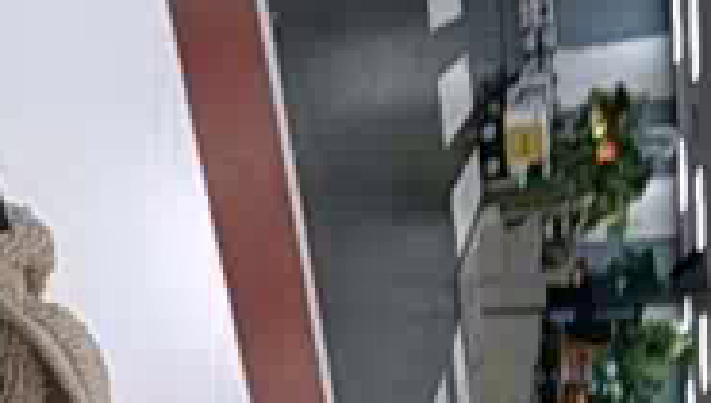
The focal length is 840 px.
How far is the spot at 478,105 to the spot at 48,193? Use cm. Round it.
~866 centimetres
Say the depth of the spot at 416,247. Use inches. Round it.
~217 inches
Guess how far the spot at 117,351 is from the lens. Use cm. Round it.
~47 centimetres
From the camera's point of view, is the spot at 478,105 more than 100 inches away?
yes
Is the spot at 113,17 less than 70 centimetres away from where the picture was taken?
yes
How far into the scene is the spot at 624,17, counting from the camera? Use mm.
~13668 millimetres
